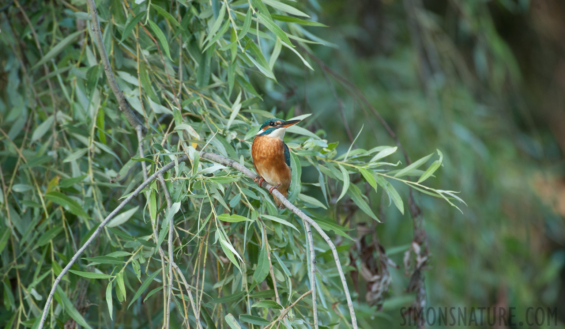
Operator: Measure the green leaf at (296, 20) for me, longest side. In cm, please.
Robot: 7.2 centimeters
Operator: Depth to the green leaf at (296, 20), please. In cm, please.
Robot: 77.7 centimeters
